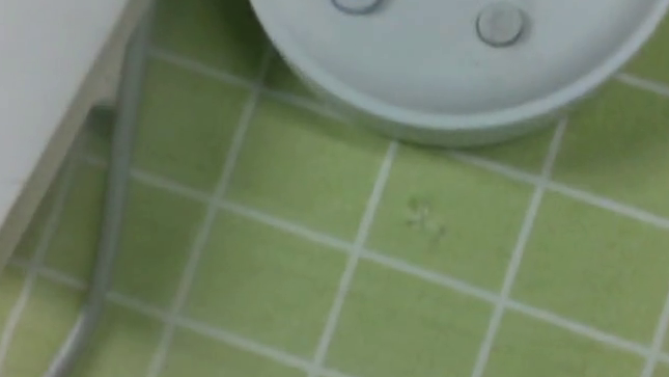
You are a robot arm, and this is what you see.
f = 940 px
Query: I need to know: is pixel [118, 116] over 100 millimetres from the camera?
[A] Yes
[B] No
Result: [A]
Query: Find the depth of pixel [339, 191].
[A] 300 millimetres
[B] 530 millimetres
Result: [A]
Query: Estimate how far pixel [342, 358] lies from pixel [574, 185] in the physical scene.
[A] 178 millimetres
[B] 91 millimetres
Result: [B]
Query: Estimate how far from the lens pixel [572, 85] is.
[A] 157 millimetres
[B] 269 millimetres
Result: [B]
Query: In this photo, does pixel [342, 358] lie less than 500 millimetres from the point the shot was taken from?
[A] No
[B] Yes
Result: [B]
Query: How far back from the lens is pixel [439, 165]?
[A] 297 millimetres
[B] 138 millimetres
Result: [A]
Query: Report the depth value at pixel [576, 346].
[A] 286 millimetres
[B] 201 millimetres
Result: [A]
